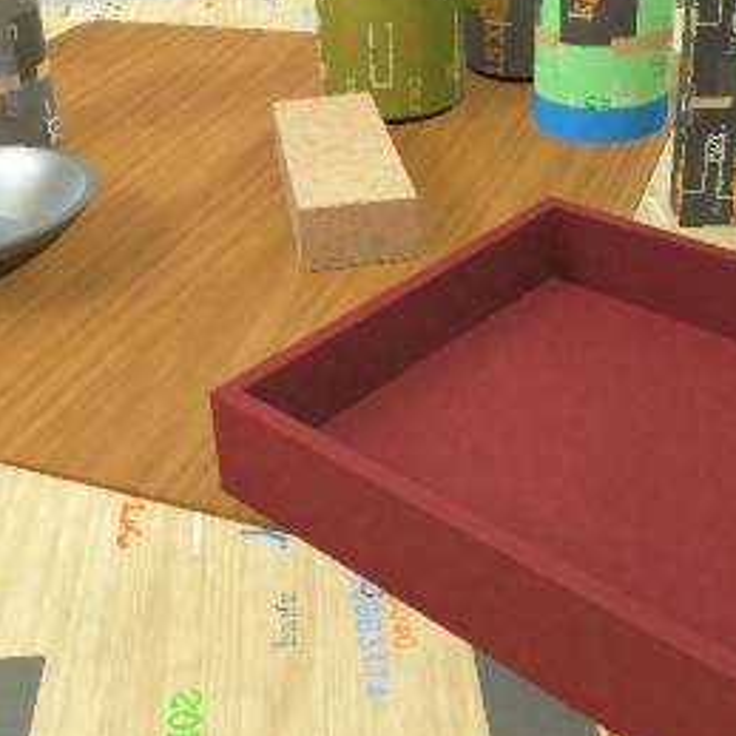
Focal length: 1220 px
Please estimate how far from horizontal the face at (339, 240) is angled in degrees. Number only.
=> 90
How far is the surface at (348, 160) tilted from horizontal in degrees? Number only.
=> 0
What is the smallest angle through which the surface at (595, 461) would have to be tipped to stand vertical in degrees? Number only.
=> 90
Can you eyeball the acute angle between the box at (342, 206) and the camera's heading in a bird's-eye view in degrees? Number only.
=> 7
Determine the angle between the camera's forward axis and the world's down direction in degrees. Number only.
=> 57
